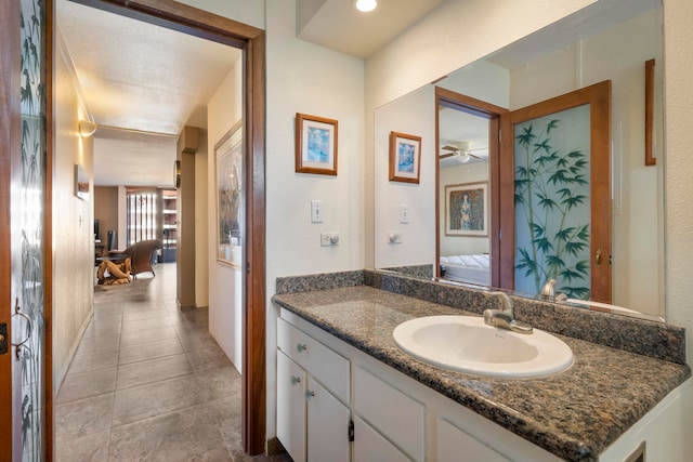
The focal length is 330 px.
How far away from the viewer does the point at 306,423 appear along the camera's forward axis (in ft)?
4.59

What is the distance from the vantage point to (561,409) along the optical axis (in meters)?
0.63

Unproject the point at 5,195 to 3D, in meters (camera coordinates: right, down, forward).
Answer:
(-0.81, -0.09, 0.79)

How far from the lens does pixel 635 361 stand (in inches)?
33.0

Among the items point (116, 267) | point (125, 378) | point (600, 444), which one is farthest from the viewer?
point (116, 267)

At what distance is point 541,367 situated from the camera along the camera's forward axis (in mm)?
777

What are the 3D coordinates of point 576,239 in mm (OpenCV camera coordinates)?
(772, 29, 1109)

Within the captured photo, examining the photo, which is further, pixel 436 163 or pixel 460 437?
pixel 436 163

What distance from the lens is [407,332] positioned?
1.07 metres

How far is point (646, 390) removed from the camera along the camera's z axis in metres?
0.69

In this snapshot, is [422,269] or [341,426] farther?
[422,269]

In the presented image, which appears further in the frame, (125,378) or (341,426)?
(125,378)

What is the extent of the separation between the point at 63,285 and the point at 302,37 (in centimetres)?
254

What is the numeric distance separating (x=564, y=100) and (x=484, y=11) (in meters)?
0.50

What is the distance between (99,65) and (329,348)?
2.91 meters

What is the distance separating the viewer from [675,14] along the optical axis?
85cm

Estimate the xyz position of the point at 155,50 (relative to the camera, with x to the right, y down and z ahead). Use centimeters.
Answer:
(-136, -128, 235)

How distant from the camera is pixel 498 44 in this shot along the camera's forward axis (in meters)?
1.27

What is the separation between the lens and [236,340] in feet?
8.89

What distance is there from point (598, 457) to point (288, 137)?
1646 mm

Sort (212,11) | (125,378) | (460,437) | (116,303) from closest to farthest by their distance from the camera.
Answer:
(460,437), (212,11), (125,378), (116,303)

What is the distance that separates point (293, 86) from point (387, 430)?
162 centimetres

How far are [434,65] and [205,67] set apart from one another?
1965 mm
